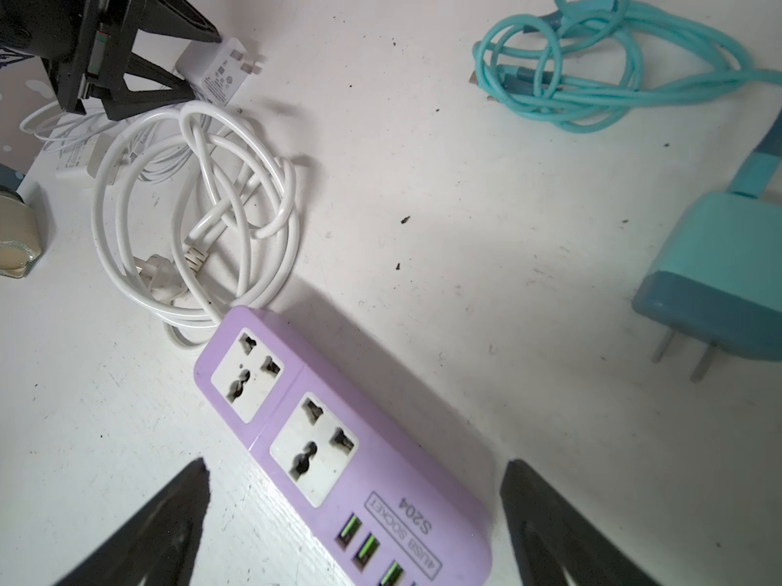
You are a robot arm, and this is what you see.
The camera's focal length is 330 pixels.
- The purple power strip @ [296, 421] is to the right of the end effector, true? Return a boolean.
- False
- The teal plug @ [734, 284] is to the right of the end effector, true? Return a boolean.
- True
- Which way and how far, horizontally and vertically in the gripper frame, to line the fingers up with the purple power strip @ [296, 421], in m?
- The gripper should go 0.029 m to the left and 0.033 m down.
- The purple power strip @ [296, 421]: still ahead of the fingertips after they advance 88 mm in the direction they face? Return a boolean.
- False
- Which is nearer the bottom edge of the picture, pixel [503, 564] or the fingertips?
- Pixel [503, 564] is closer to the bottom edge than the fingertips.
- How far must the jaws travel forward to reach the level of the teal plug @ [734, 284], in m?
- 0.040 m more.
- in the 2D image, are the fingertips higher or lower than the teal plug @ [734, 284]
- The fingertips are lower in the 2D image.
